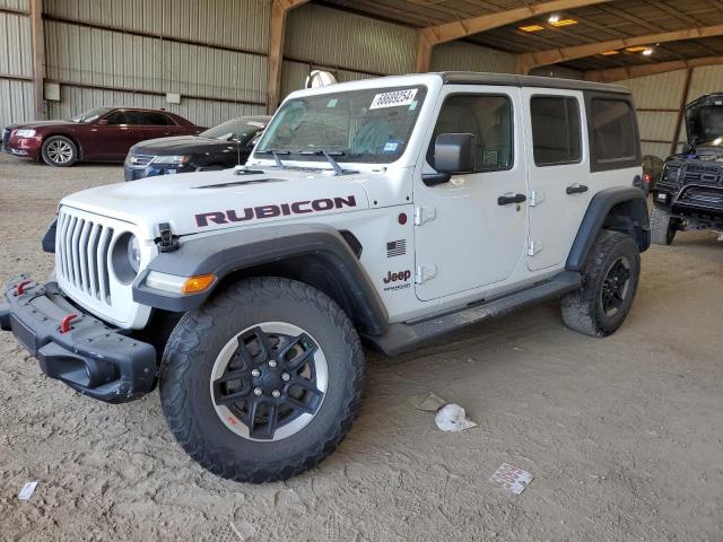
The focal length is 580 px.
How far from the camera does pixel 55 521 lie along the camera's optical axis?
7.37ft

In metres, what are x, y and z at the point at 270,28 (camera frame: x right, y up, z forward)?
(-2.82, 7.53, 17.97)

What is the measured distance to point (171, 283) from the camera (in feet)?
7.12

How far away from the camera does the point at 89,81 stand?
1582cm

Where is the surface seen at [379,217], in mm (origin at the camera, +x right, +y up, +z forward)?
(87, 266, 2867)

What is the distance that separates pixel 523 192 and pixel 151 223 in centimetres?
229

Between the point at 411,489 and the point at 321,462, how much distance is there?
0.43m

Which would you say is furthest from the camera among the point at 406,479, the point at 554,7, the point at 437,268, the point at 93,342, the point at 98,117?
the point at 554,7

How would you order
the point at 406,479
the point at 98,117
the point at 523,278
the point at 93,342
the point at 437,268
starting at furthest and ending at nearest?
the point at 98,117
the point at 523,278
the point at 437,268
the point at 406,479
the point at 93,342

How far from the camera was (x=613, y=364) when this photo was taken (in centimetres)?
402

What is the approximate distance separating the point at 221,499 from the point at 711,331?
4.26 metres

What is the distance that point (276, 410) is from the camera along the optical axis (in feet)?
8.24

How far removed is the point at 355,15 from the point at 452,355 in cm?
1812

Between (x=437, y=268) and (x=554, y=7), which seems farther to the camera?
(x=554, y=7)

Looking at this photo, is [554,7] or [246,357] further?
[554,7]

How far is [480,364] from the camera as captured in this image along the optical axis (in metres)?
3.92

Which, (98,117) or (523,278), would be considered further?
(98,117)

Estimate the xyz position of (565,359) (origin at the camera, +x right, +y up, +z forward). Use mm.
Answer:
(1429, -622, 4055)

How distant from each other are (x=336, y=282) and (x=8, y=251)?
456 cm

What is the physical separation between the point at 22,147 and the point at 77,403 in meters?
11.5

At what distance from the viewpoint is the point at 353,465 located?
2.71 m

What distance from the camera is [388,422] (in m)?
3.11

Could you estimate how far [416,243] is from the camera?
3.04 meters
